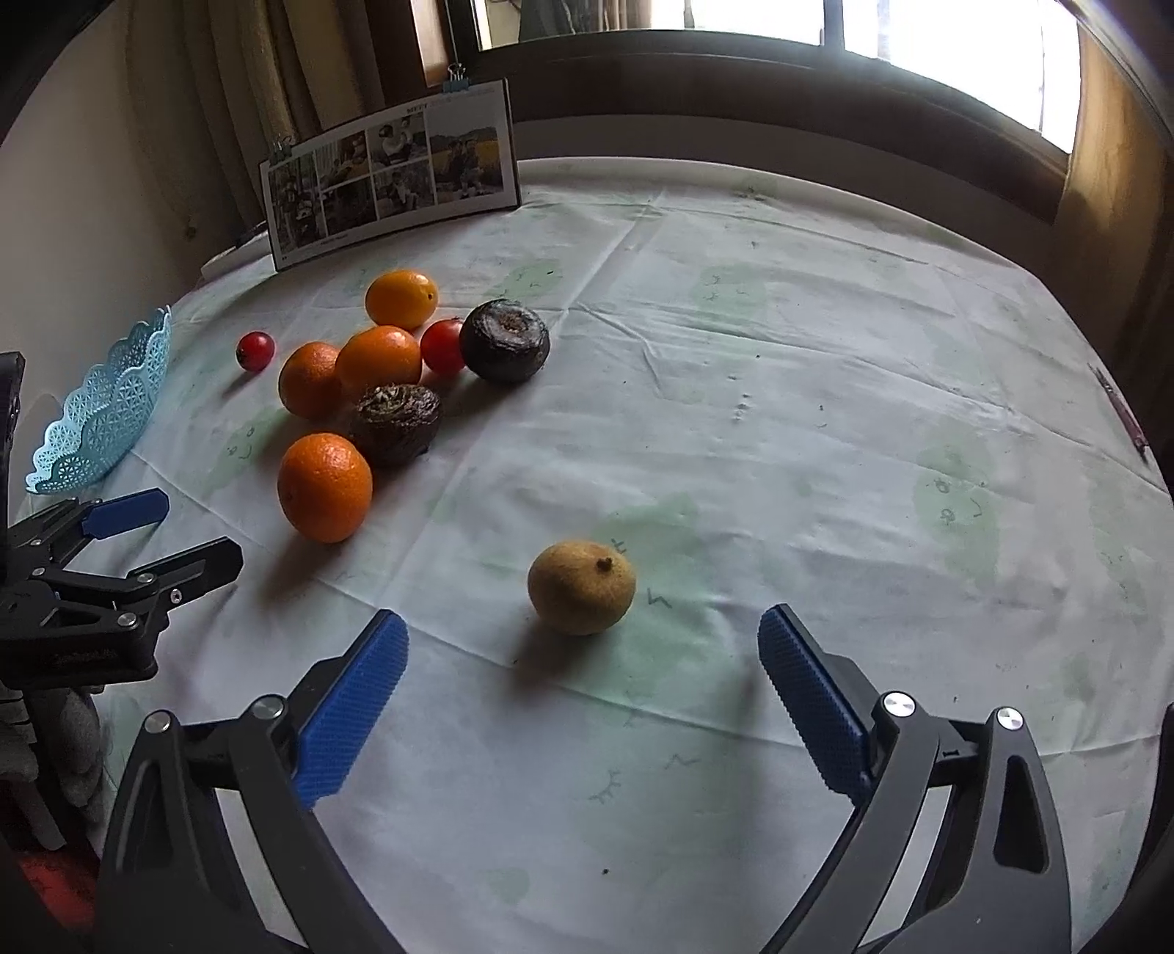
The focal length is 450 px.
<question>Which fits the blank to make this false, closer to or farther from: 'the small tan fruit located at [580, 584] is ___ the camera than the red tomato located at [442, 339]'?</question>
<answer>Farther from</answer>
<question>Someone says the small tan fruit located at [580, 584] is farther from the camera than the red tomato located at [442, 339]. Are they right?</question>
<answer>No</answer>
